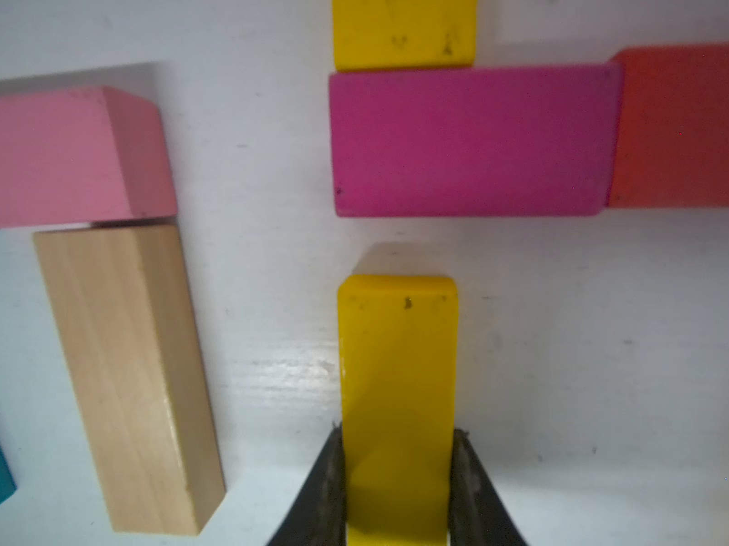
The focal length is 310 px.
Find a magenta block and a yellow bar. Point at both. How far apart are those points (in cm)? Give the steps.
Magenta block: pixel (470, 142), depth ≈ 6.7 cm
Yellow bar: pixel (403, 33), depth ≈ 6.4 cm
Offset in the image plane ≈ 2.5 cm
Depth offset = 6.7 - 6.4 = 0.3 cm
Straight-line distance = √(offset in the image plane² + depth offset²) = √(2.5² + 0.3²) = 2.5 cm
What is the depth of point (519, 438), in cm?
9.5
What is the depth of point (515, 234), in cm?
8.3
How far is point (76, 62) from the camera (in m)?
0.083
